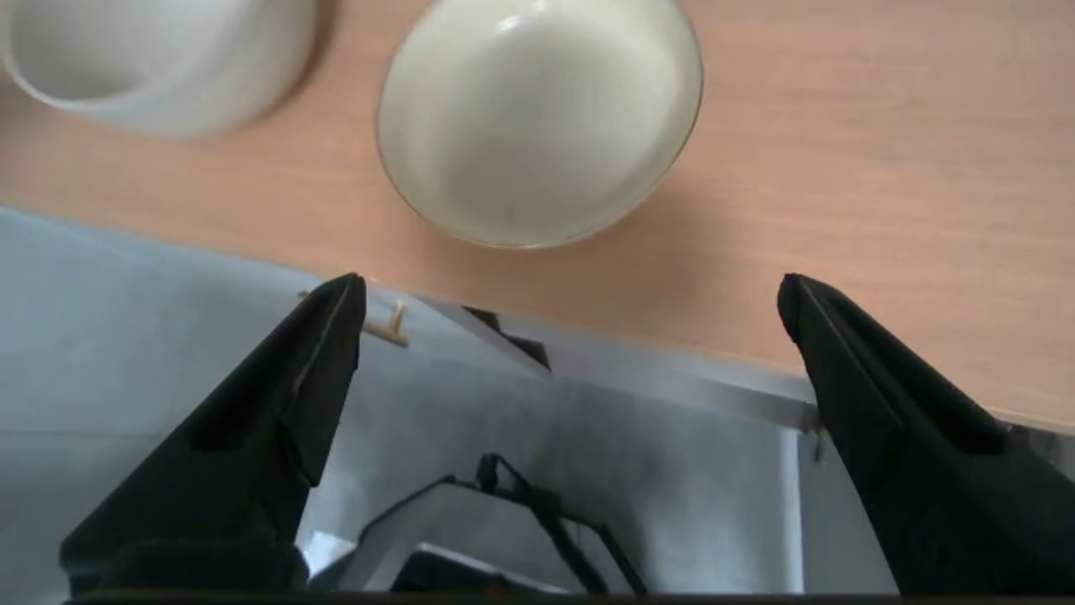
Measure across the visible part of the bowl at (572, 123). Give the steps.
Physical span ≈ 14.7 cm
Edges: (378, 123), (692, 123)
Span in pixels = 692 - 378 = 314 px
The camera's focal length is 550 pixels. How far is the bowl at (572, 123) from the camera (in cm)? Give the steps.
Depth = focal length * physical span / span in pixels = 550 * 14.7 / 314 = 25.7 cm
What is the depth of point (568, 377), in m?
0.981
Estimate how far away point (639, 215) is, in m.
0.254
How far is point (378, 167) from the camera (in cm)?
29.6
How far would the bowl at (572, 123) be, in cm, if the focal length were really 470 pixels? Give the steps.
Depth = focal length * physical span / span in pixels = 470 * 14.7 / 314 = 22.0 cm
